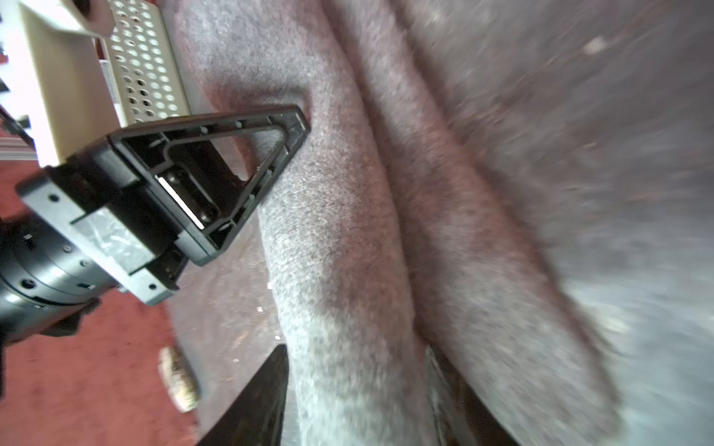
Q: If I'm looking through this camera, how far away is the surface at (339, 95)?
A: 139 millimetres
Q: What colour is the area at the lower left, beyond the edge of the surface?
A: Reddish-brown
Q: Can you estimate how far the surface at (61, 345) is from the spot seen at (339, 231)?
A: 785 millimetres
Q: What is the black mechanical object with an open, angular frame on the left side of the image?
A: A robotic gripper
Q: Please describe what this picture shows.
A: A wrist or gripper camera view shows a soft piece of fabric raised in a fold above a grey surface, with a black robotic gripper at the left and a reddish area beyond the surface's edge.
Q: Out of the spot seen at (339, 231) and the surface at (117, 45), which one is the farther away?
A: the surface at (117, 45)
